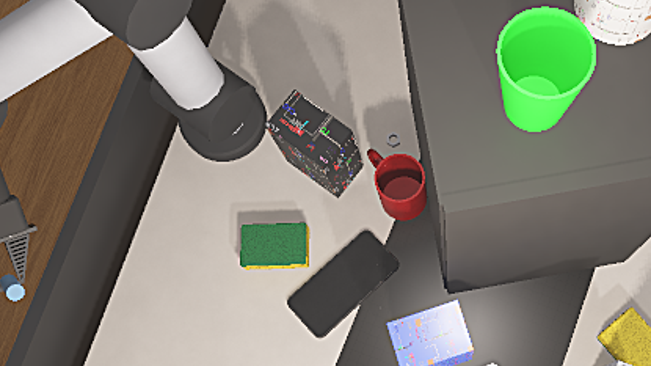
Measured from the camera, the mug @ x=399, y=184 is 4.3 feet away.
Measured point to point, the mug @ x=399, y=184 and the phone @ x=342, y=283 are 0.5 feet apart.
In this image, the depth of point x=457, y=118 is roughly 2.6 feet.
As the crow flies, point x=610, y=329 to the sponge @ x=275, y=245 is 1.6 feet.
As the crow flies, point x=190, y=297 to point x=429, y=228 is 1.2 feet.
